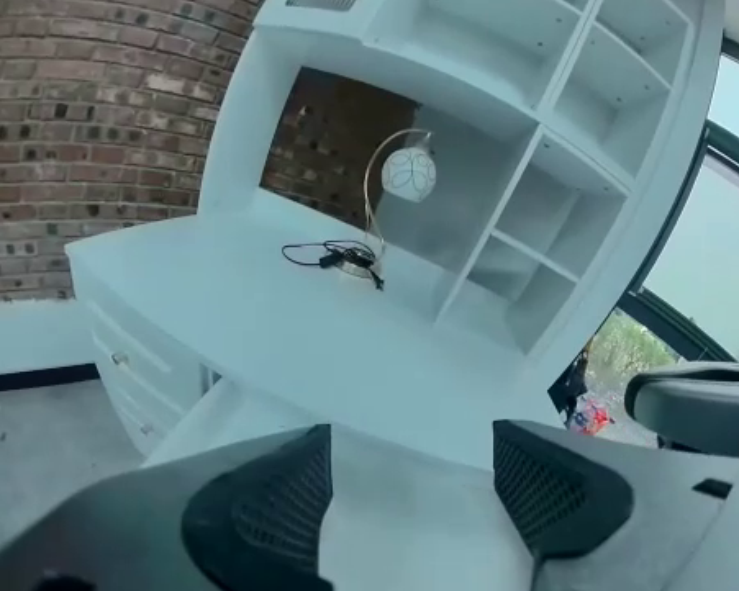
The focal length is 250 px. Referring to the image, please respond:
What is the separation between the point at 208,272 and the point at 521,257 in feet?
3.02

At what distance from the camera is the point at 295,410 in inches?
10.58

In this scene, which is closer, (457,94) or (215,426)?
(215,426)

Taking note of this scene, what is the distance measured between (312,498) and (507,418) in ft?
1.30

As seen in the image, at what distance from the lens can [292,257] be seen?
2.027 feet

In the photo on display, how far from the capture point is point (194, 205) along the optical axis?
0.81m

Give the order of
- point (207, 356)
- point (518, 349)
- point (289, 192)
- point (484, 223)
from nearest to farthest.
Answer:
point (207, 356) → point (484, 223) → point (518, 349) → point (289, 192)

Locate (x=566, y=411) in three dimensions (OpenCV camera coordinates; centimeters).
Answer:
(73.2, 44.7, 69.8)

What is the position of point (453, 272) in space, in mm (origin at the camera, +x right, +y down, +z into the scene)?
(218, -62, 623)

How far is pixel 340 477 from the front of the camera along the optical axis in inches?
12.38

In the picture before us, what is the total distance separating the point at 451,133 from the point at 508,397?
3.637ft

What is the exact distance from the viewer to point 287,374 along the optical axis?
0.30 m

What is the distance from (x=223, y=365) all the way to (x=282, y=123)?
3.013 ft

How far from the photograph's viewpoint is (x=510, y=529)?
10.63 inches

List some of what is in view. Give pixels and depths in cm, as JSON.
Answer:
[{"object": "drawer", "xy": [243, 418], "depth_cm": 34.7}]

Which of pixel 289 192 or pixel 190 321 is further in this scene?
pixel 289 192

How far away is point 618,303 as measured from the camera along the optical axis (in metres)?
0.70

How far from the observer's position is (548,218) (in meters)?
0.67
